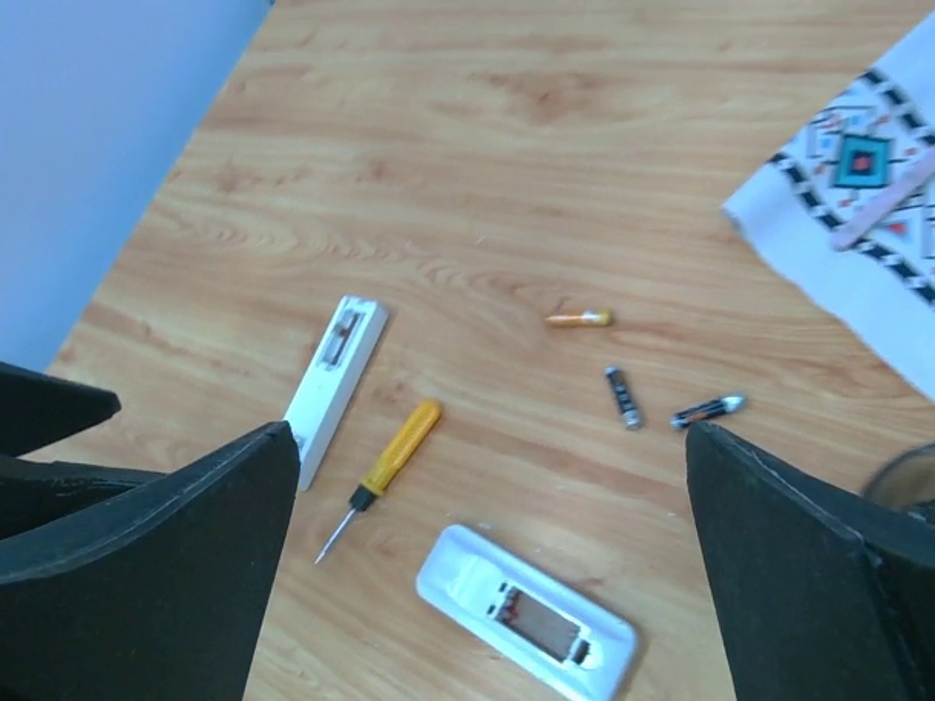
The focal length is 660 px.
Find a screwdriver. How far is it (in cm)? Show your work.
Location: (422, 421)
Edges: (315, 563), (436, 402)
Size in pixels = sqrt((436 - 315)^2 + (563 - 402)^2) = 201 px
Real size: about 13.7 cm
Distance from the camera = focal length * real size / size in pixels = 660 * 13.7 / 201 = 45.0 cm
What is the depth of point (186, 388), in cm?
57.0
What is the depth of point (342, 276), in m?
0.552
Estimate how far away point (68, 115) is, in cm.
66.6
